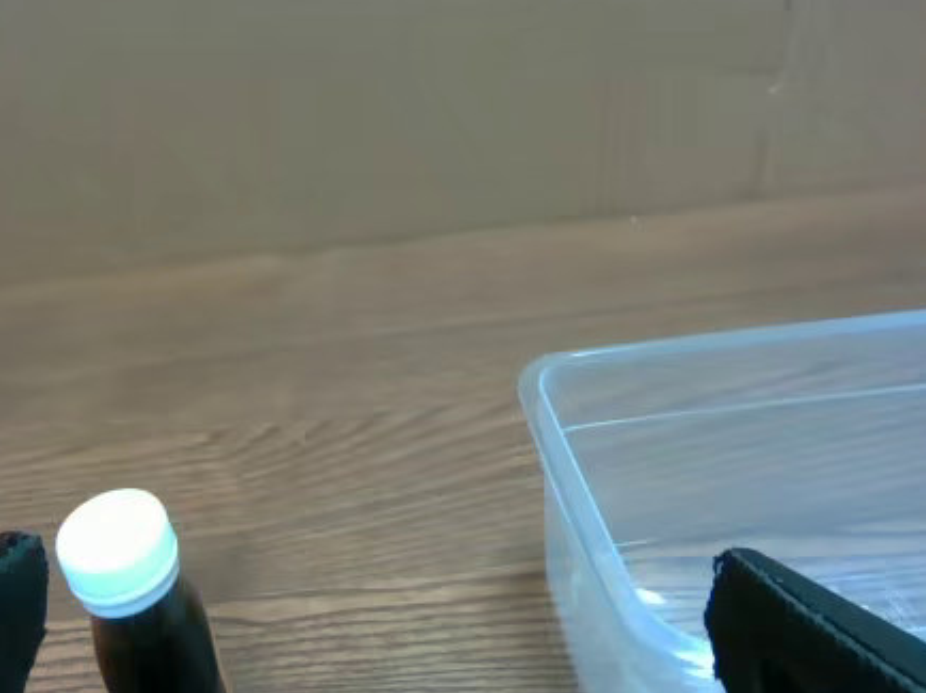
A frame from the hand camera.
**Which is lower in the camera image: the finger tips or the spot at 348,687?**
the spot at 348,687

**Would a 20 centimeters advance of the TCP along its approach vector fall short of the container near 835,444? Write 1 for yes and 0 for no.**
0

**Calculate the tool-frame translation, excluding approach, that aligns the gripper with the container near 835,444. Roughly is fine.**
19 centimeters to the right, then 9 centimeters down

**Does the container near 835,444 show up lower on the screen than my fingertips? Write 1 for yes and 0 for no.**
0

